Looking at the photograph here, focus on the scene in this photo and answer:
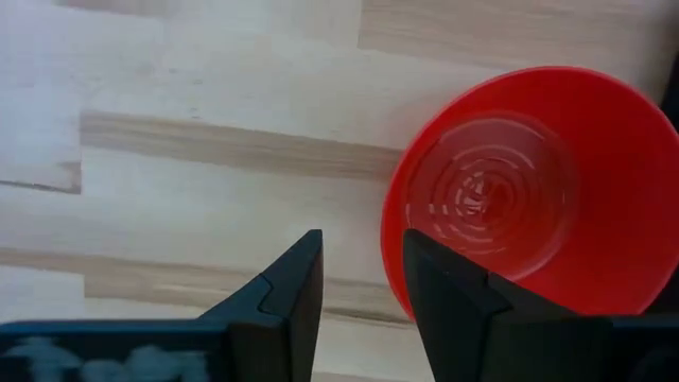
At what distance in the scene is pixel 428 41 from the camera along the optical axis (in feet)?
0.531

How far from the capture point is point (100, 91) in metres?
0.170

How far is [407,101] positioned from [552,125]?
0.067m

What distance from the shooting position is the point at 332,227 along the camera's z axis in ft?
0.597

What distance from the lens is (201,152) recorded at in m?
0.175

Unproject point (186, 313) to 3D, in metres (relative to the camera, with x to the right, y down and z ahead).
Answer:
(-0.085, 0.070, 0.194)

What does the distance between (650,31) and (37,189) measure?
1.026 feet

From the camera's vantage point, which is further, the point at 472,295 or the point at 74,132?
the point at 74,132

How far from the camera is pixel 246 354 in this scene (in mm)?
37

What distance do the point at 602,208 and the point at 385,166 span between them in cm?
10.1

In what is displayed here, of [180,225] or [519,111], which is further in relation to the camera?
[180,225]

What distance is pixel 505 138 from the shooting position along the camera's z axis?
167 millimetres

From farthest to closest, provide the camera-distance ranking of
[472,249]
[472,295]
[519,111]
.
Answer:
[472,249] > [519,111] > [472,295]

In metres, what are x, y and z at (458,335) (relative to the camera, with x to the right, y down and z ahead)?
(0.025, 0.031, 0.072)

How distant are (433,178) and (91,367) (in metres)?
0.159

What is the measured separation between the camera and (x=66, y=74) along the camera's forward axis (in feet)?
0.553

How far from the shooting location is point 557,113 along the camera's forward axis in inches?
5.92

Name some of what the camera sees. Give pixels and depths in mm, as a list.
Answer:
- red mini bowl (521,191): 174 mm
